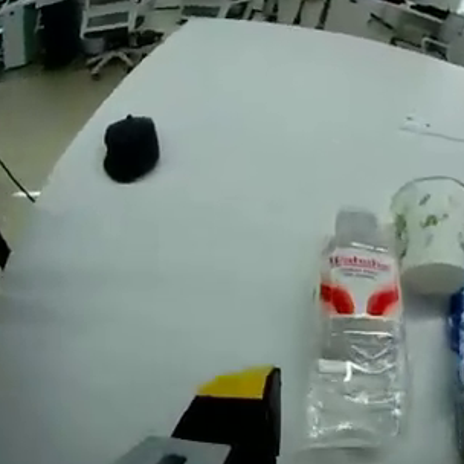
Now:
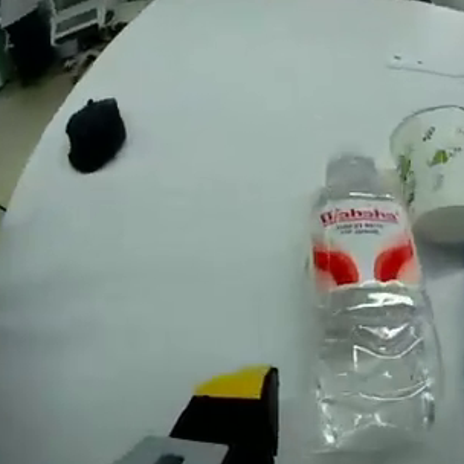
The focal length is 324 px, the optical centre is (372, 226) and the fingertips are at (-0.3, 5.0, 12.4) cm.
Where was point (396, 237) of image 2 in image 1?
[386, 283]
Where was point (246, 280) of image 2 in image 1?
[259, 299]
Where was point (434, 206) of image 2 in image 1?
[421, 262]
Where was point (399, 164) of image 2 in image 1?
[396, 221]
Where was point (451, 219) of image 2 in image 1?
[434, 274]
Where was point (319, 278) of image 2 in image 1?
[323, 306]
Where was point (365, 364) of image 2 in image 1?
[352, 378]
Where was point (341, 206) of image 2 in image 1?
[346, 253]
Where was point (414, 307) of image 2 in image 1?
[395, 339]
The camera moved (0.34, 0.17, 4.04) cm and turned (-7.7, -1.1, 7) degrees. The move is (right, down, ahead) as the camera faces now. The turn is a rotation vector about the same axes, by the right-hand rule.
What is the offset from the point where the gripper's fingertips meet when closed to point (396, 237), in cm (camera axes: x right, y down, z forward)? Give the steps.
Same point in image 1: (386, 283)
Lens distortion: small
With the camera's turn undone = (386, 283) rotated by (7.7, 1.1, -7) degrees = (396, 237)
Shift in x = 396 - 396 = 0 px, too small to triangulate
Estimated depth ≈ 14.7 cm
Right of the camera = (x - centre x) × depth / focal length = (396 - 372) × 14.7 / 324 = 1.1 cm
Down from the camera = (y - centre y) × depth / focal length = (237 - 226) × 14.7 / 324 = 0.5 cm
Offset = (right, down, depth) - fingertips = (1.1, 0.5, 14.7) - (-0.3, 5.0, 12.4) = (1.4, -4.5, 2.3) cm
Would closing now pinch that exact spot? no
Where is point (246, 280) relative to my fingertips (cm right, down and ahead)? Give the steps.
Same point in image 1: (259, 299)
Lens distortion: small
With the camera's turn undone = (259, 299) rotated by (7.7, 1.1, -7) degrees = (275, 266)
Shift in x = 275 - 246 = 29 px
Pixels from centre = 275 - 372 = -97 px
Depth = (focal length × move right - pixels from centre × move ahead) / shift = (324 × 0.34 - (-97) × 4.04) / 29 = (110.16 - (-391.88)) / 29 = 502.04 / 29 = 17.3 cm
Right of the camera ≈ -7.2 cm
Down from the camera ≈ 3.1 cm
Offset = (right, down, depth) - fingertips = (-7.2, 3.1, 17.3) - (-0.3, 5.0, 12.4) = (-6.9, -1.9, 4.9) cm
Would closing now pinch that exact spot? no
